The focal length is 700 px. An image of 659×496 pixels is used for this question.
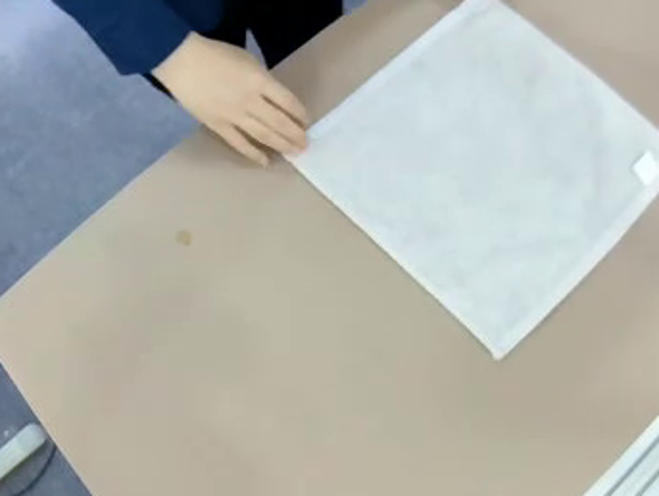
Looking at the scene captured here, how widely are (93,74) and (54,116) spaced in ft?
0.558

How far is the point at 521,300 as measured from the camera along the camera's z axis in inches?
28.60

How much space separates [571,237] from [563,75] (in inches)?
8.48

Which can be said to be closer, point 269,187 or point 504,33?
point 269,187

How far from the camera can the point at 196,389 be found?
71.4cm

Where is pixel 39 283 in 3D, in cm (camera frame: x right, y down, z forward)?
(-33.9, 3.6, 77.0)

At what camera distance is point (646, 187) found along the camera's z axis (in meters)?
0.763

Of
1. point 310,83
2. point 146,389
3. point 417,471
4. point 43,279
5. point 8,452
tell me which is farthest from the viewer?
point 8,452

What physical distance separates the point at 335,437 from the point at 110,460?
0.795 feet

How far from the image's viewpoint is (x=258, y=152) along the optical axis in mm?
784

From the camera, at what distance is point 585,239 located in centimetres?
74.6

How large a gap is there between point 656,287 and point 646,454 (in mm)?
227

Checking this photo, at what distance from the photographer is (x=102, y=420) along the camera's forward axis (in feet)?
2.324

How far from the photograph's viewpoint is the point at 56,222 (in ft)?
5.864

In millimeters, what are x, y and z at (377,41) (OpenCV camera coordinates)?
(63, -261, 854)

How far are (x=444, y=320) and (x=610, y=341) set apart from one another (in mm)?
183

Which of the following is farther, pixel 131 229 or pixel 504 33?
pixel 504 33

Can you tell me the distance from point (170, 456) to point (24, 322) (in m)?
0.241

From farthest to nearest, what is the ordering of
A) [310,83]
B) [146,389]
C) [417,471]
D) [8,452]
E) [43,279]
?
1. [8,452]
2. [310,83]
3. [43,279]
4. [146,389]
5. [417,471]

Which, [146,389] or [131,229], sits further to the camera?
[131,229]

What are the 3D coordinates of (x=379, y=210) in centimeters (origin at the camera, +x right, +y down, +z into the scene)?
(5.5, -4.2, 77.2)

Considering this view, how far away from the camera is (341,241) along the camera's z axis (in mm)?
762

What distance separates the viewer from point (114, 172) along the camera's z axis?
5.985ft
